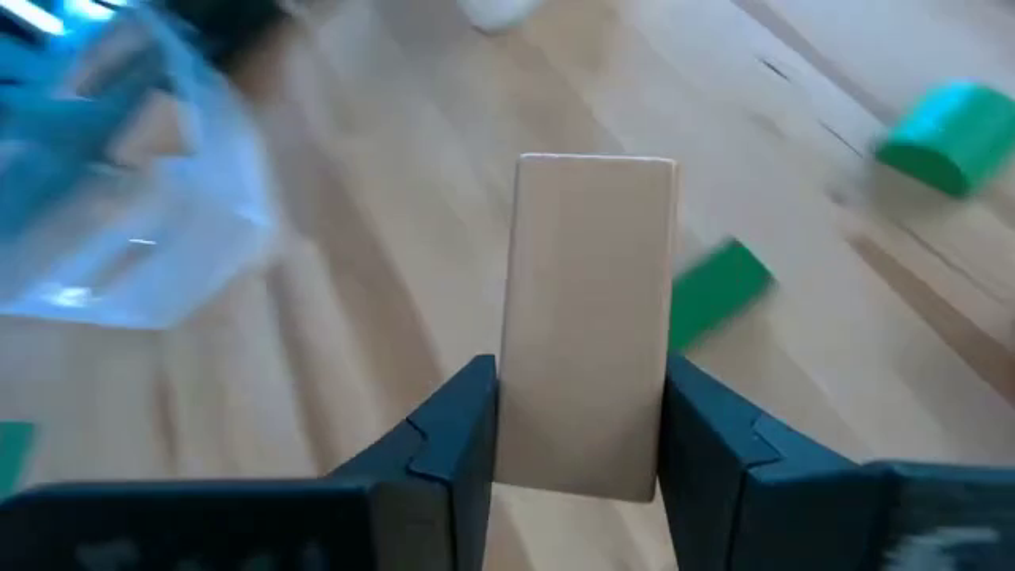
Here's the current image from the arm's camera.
Q1. Wider than 0.018 m? I mean the block at pixel x=590, y=267.
A1. Yes.

Q2. Let me know the depth of the block at pixel x=590, y=267. Answer in metres.
A2. 0.094

Q3. Report the longest visible dimension of the block at pixel x=590, y=267. Answer in metres.
A3. 0.061

